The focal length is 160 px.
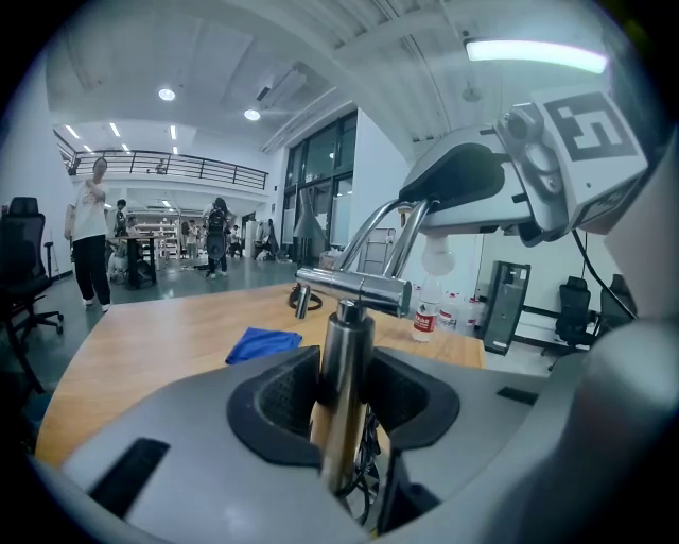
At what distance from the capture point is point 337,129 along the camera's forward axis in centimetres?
346.7

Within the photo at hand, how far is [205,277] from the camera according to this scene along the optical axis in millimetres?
2472

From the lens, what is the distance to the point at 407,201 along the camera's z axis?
5.36 inches

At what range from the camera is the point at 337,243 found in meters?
3.948

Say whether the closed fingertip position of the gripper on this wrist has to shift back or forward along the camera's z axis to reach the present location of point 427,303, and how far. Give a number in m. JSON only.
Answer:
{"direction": "forward", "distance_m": 0.324}

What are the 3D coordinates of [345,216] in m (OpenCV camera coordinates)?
(0.152, -1.310, 3.759)

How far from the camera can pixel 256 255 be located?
5.058 meters

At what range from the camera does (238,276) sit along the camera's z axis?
9.413 ft

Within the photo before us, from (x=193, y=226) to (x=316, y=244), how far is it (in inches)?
159.02

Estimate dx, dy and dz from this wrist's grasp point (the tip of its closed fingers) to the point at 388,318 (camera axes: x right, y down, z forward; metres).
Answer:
(0.193, 0.141, 0.506)

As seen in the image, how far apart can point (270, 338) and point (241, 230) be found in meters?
6.293

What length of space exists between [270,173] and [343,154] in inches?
122.13

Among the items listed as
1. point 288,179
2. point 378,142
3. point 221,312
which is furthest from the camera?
point 288,179

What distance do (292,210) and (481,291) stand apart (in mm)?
5286

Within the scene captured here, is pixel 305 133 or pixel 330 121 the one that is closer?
pixel 330 121

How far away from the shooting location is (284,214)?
17.163 ft

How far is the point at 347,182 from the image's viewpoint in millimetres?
3665

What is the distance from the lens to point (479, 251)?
189.9 cm

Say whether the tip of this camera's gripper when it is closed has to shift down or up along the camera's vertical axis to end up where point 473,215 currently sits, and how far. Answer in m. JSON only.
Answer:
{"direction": "up", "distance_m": 0.095}

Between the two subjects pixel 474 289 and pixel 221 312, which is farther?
pixel 474 289

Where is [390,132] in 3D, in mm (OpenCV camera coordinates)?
(734, -1953, 1790)

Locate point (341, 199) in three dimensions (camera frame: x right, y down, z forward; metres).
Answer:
(0.051, -1.771, 3.792)

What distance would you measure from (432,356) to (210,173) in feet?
20.921

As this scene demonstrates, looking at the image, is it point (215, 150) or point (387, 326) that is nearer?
point (387, 326)

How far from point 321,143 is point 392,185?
2.941 metres

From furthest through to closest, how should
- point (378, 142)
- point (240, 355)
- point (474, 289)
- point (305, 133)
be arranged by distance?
point (305, 133)
point (378, 142)
point (474, 289)
point (240, 355)

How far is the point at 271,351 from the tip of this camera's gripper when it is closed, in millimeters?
304
